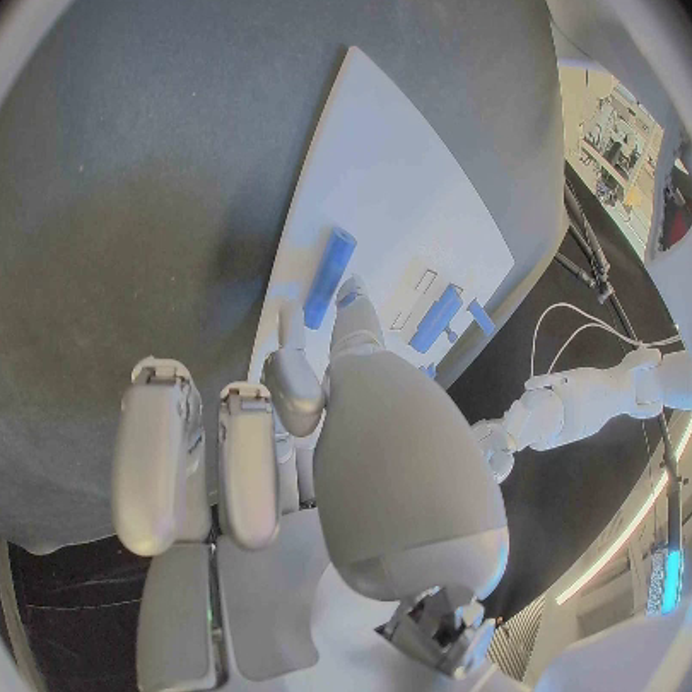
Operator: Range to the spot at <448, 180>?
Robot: Estimated at 14.0 cm.
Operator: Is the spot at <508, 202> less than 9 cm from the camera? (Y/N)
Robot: N
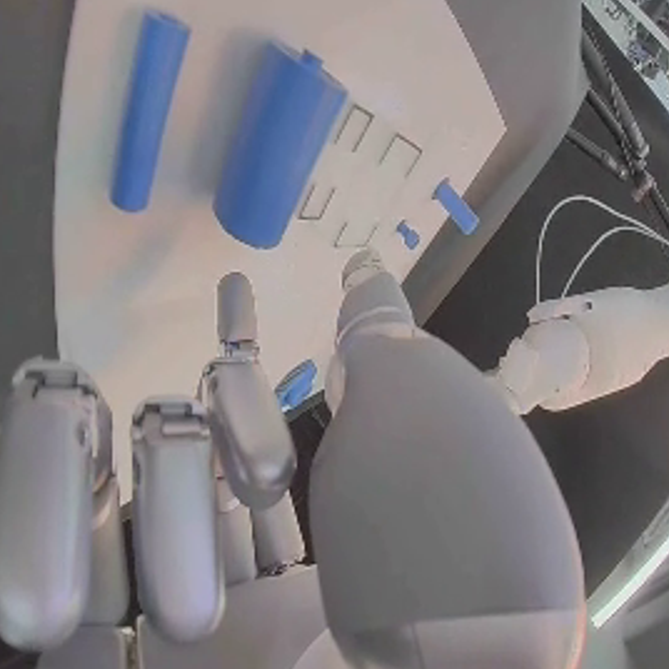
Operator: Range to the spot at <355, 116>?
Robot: Estimated at 14.8 cm.
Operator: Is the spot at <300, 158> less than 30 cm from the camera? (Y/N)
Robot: Y
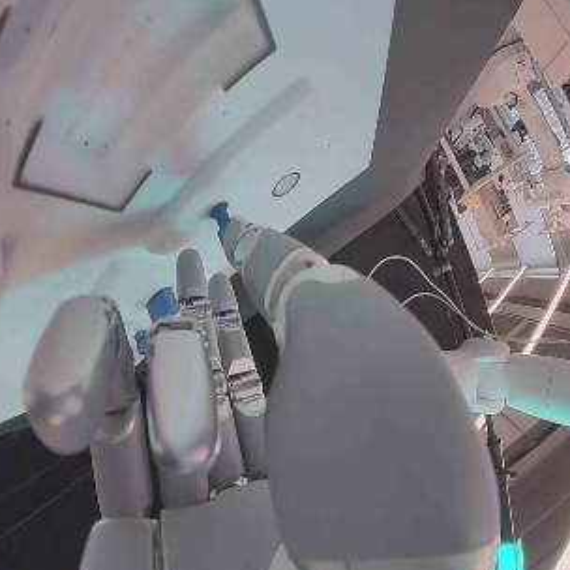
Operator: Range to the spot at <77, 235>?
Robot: Estimated at 9.2 cm.
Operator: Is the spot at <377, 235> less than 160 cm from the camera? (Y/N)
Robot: Y
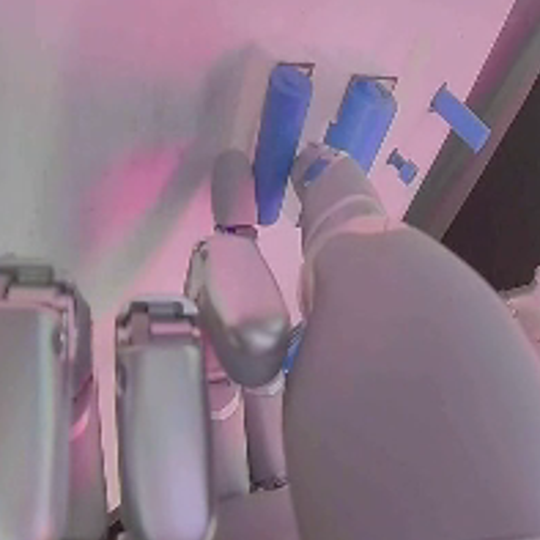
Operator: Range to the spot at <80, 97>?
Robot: Estimated at 8.9 cm.
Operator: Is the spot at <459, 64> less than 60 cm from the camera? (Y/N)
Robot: Y
